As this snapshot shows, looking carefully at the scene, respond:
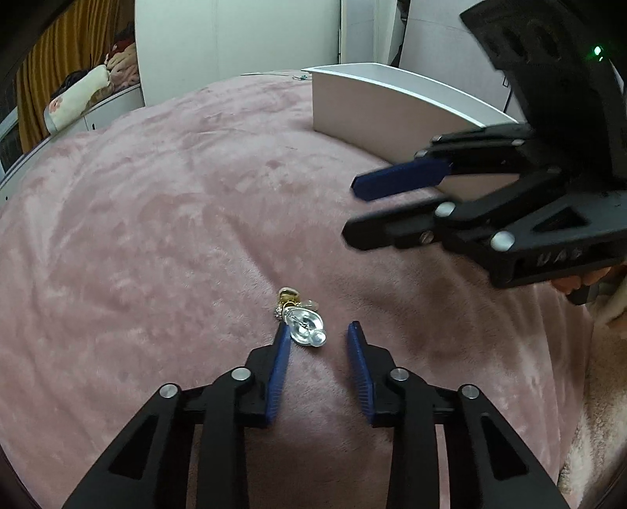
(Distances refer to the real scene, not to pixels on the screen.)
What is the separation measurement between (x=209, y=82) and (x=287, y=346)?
128.7cm

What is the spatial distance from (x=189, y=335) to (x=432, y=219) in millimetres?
123

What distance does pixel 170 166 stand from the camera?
202 mm

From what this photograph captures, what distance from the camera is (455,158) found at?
109mm

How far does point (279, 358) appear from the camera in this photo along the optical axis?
0.306 feet

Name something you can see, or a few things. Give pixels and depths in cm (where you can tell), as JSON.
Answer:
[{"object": "white box", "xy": [376, 105], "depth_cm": 21.2}, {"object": "white wardrobe", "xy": [234, 35]}, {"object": "pink plush blanket", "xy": [156, 219], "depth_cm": 15.1}]

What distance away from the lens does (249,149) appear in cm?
23.2

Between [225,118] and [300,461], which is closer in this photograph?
[300,461]

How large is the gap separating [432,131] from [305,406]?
0.252 metres

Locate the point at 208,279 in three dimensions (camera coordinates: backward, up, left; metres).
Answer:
(-0.130, -0.006, 0.062)

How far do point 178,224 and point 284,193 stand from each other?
0.088 meters

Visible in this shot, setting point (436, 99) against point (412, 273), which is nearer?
point (412, 273)

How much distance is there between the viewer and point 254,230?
0.163m

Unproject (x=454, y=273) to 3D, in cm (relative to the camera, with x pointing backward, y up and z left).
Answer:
(-16.2, -0.3, -10.6)

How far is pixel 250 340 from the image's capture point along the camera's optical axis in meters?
0.113

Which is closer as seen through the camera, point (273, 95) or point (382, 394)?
point (382, 394)

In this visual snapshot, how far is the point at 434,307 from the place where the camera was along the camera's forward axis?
0.465 ft

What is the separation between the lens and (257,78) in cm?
47.7
